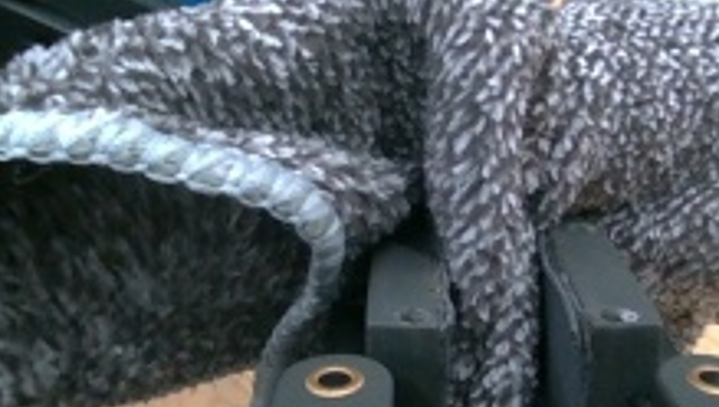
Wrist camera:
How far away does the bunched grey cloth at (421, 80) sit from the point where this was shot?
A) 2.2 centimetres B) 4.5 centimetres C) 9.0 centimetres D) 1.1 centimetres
C) 9.0 centimetres
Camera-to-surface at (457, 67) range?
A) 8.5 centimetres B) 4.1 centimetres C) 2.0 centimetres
A) 8.5 centimetres
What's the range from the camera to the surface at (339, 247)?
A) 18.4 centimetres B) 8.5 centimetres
B) 8.5 centimetres
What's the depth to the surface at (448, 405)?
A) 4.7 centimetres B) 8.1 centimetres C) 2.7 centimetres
B) 8.1 centimetres
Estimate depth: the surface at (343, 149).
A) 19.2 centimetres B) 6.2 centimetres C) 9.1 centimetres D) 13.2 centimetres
C) 9.1 centimetres
